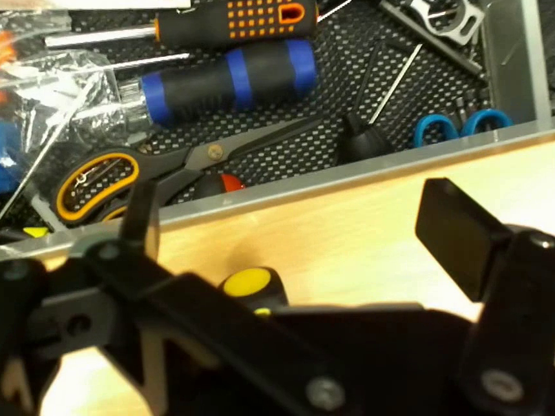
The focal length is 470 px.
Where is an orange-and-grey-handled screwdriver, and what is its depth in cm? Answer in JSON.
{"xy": [228, 22], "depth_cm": 32.0}
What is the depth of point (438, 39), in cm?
34.6
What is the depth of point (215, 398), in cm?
7.3
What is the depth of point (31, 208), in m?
0.340
